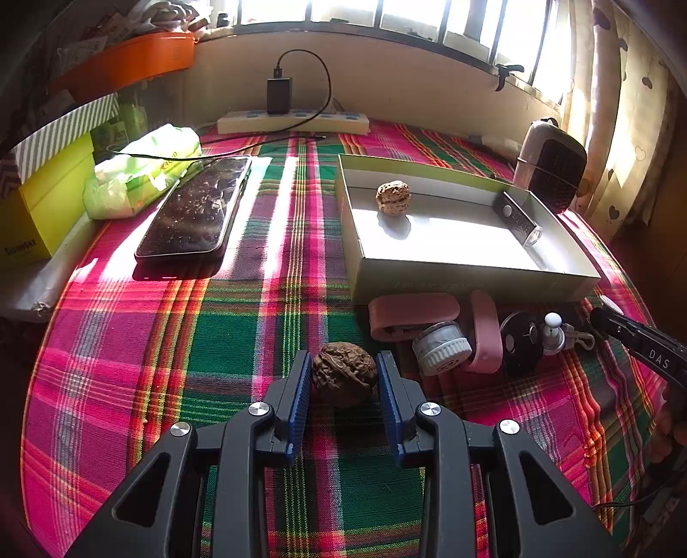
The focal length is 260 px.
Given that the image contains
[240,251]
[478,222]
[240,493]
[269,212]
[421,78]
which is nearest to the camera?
[240,493]

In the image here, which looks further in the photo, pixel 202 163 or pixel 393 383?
pixel 202 163

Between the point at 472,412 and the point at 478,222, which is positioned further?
the point at 478,222

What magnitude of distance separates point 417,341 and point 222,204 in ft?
0.584

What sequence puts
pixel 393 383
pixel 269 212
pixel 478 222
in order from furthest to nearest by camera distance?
pixel 478 222
pixel 269 212
pixel 393 383

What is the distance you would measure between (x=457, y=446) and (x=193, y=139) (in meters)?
0.351

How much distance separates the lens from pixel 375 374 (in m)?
0.111

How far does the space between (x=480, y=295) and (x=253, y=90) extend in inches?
21.45

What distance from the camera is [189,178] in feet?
0.712

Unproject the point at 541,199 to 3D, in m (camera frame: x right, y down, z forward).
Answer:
(0.294, -0.137, 0.293)

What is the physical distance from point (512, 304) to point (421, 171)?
0.152 m

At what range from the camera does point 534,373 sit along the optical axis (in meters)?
0.135

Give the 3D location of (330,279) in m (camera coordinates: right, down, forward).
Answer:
(-0.008, -0.008, 0.165)

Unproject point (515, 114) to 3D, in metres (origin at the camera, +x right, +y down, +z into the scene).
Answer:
(0.432, -0.444, 0.443)

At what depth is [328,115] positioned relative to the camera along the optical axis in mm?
370

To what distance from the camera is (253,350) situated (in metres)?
0.130

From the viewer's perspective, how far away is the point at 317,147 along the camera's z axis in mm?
320

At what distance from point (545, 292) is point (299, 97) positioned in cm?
53.2

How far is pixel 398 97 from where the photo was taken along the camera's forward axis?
44.3 centimetres

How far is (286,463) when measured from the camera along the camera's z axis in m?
0.064

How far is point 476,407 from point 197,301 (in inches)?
6.76

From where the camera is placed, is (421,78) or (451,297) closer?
(451,297)

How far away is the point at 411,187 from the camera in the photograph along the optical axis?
247 mm
